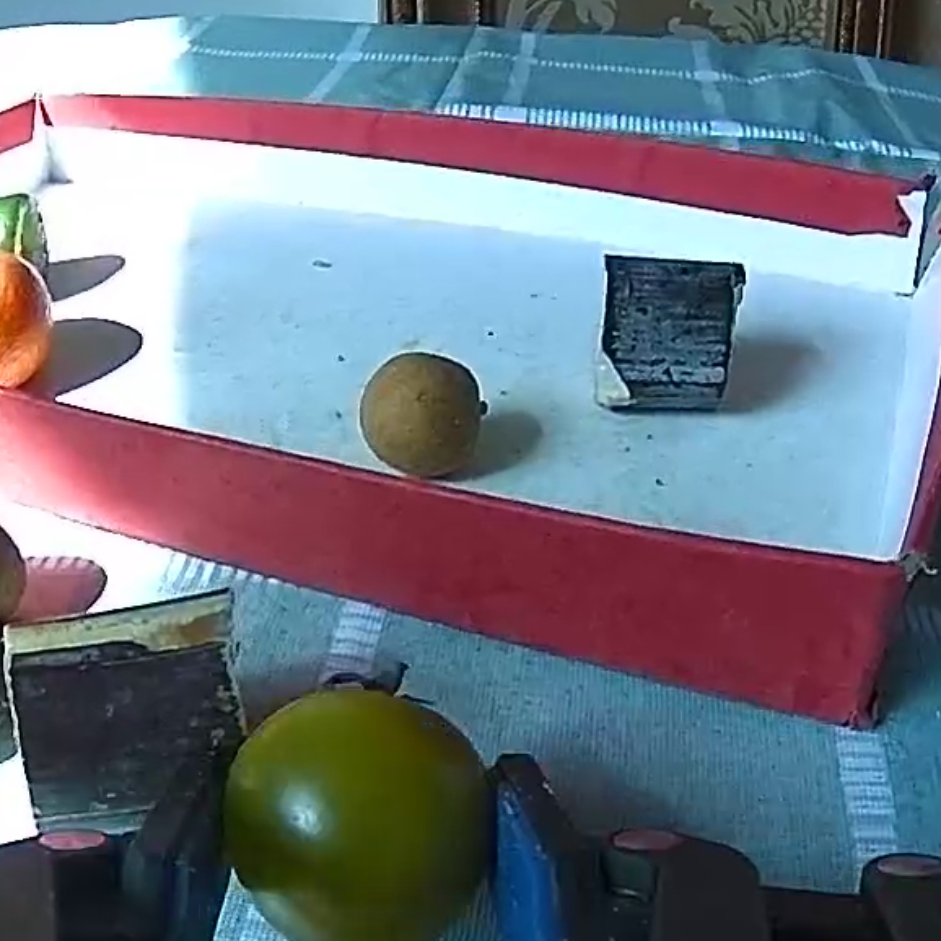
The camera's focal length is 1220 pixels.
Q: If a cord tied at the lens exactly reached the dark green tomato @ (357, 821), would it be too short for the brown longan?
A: yes
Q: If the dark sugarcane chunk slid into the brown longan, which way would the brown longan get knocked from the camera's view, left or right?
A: left
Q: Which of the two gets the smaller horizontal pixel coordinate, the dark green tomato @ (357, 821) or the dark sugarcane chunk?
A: the dark green tomato
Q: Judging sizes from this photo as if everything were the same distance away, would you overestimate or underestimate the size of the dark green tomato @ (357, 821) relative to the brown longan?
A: overestimate
